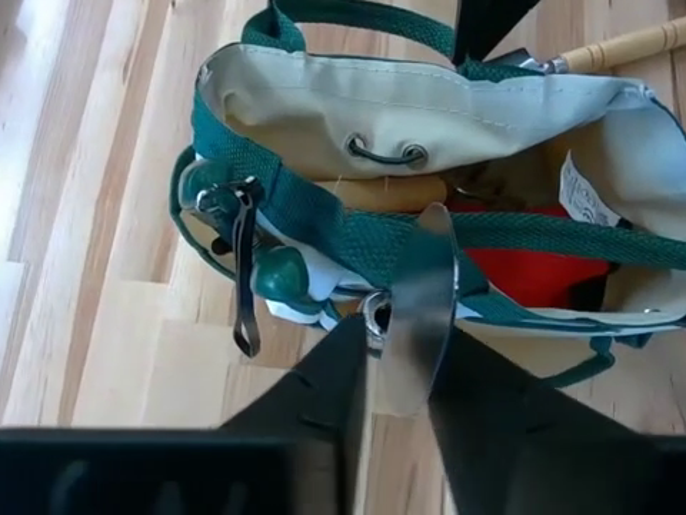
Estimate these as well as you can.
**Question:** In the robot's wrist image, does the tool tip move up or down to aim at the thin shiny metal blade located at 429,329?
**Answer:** up

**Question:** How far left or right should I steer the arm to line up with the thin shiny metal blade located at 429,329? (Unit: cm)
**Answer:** 0.5 centimetres to the right

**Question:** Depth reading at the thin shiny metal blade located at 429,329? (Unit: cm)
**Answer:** approximately 8.8 centimetres

